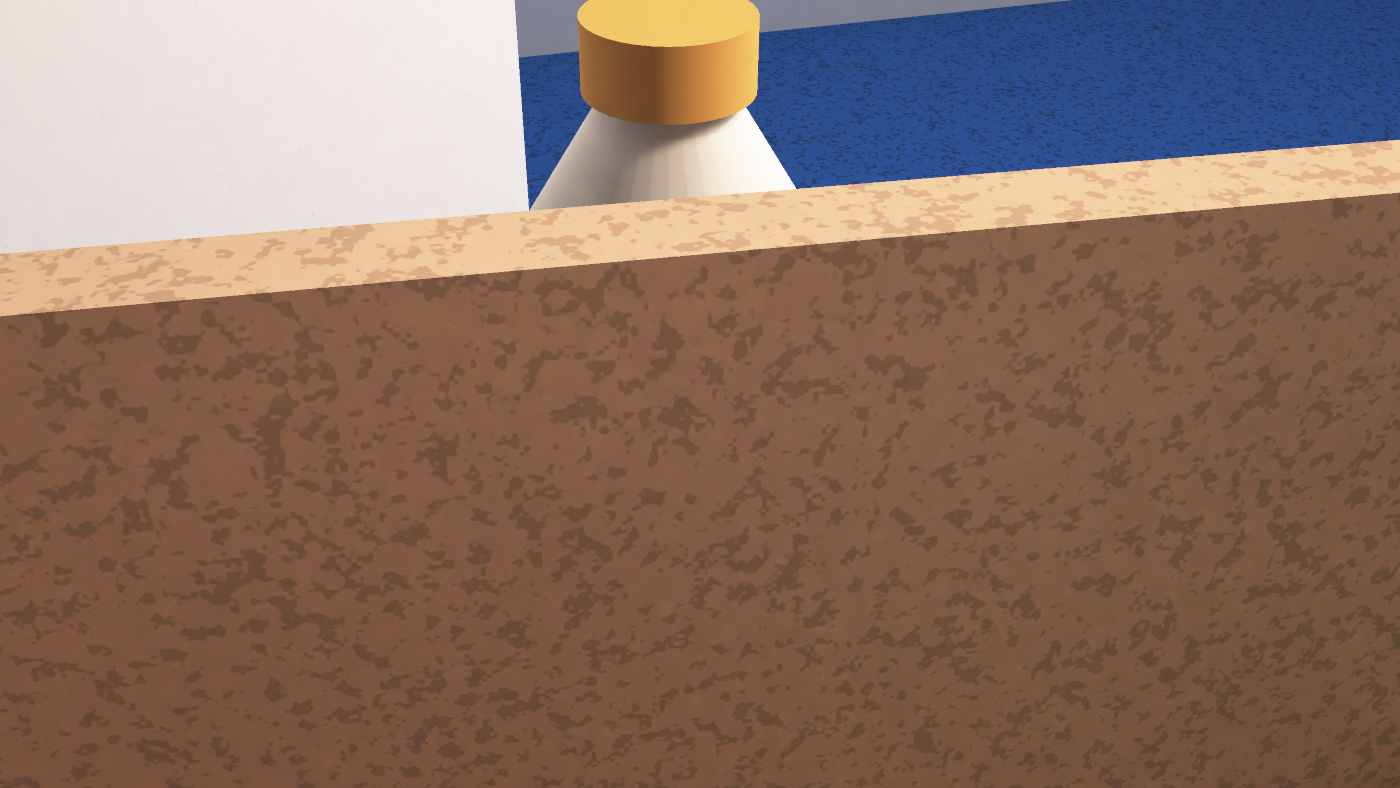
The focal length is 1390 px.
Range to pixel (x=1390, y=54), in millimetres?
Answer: 2728
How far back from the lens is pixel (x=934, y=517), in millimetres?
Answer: 156
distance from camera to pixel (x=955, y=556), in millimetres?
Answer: 160
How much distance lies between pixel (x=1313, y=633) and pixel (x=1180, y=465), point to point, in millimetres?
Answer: 40
